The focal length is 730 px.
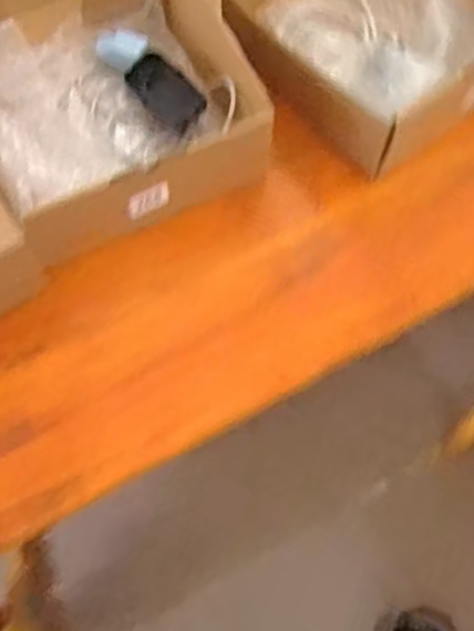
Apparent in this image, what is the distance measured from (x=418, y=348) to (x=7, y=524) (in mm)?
1204

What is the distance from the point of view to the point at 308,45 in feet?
2.68

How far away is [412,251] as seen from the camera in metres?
0.73

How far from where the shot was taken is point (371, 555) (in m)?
1.71

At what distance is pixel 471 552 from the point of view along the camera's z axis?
1.61 metres

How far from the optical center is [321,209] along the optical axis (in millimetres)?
749

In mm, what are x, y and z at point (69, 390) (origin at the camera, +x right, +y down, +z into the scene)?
(-153, 67, 667)

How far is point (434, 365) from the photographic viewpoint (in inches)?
65.11

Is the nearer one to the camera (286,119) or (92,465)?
(92,465)

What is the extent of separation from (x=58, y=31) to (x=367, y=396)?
45.34 inches

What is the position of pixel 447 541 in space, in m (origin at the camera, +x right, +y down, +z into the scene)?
(0.429, 0.458, 1.638)

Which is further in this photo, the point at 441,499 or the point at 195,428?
the point at 441,499

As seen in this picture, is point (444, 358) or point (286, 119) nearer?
point (286, 119)

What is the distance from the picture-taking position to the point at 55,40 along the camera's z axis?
80.8cm

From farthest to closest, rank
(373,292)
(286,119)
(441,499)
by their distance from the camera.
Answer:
(441,499) → (286,119) → (373,292)

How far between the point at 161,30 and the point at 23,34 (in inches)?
6.30

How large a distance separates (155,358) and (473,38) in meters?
0.50

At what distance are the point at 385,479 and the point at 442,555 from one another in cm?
17.7

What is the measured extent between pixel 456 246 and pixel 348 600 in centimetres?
118.5

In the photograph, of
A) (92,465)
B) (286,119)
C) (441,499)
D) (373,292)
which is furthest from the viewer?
(441,499)

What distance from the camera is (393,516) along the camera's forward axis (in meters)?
1.69

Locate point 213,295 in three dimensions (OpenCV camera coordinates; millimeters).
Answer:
(-24, -21, 714)

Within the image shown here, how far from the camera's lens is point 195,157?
0.67 metres
